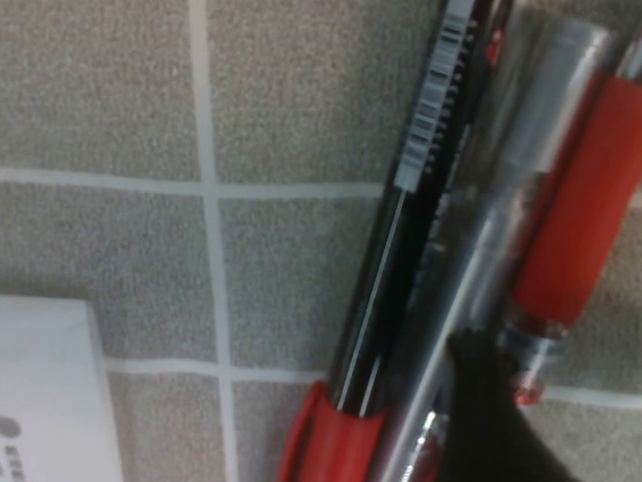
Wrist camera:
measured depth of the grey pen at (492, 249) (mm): 112
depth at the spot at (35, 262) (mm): 139
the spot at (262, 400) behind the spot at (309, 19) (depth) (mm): 32
